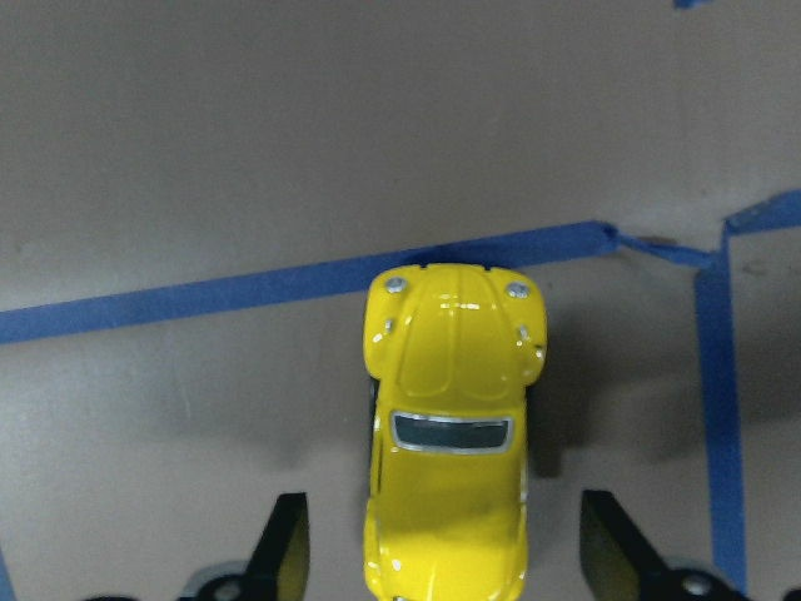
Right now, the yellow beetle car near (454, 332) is 5.1 cm from the gripper tips.
